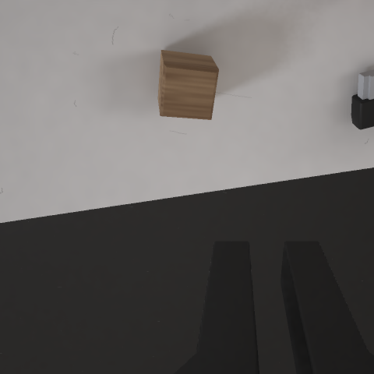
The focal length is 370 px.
Q1. Could you tell me how far to the left or right the block near 187,85 is from the fingers?
A1. 3.1 cm to the left

Q2. In the wrist view, how should the gripper be shifted to sit in line with the plug?
A2. 7.6 cm to the right; 0.7 cm up

Q3. Forward distance along the gripper's axis, fingertips to the plug?
A3. about 14.4 cm

Q4. Tell me whether the jaws would still fall short of the block near 187,85 once pushed 7 cm along their axis.
A4. yep

